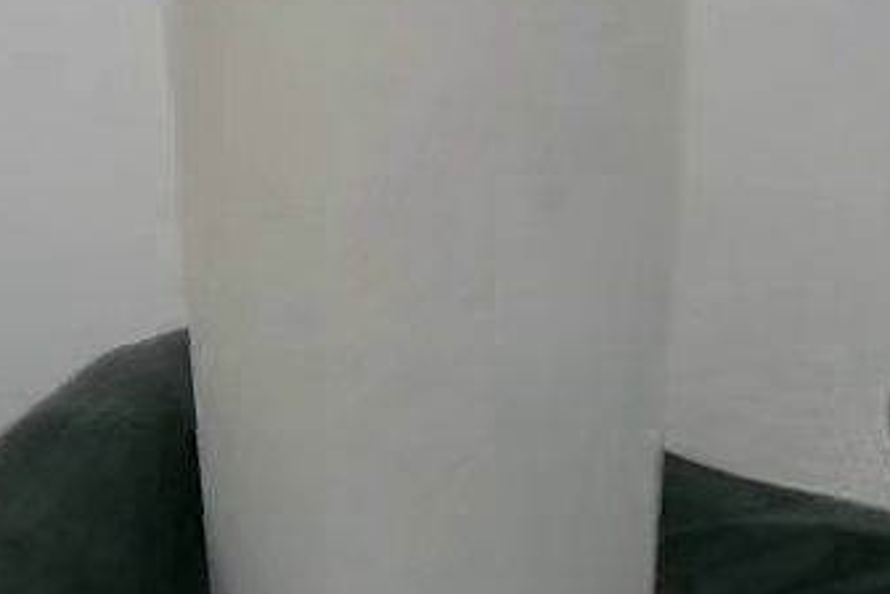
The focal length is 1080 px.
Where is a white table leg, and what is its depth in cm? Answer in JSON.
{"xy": [414, 274], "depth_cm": 6.8}
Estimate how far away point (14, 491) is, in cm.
6.5
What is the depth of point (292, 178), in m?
0.068
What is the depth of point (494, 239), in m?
0.068
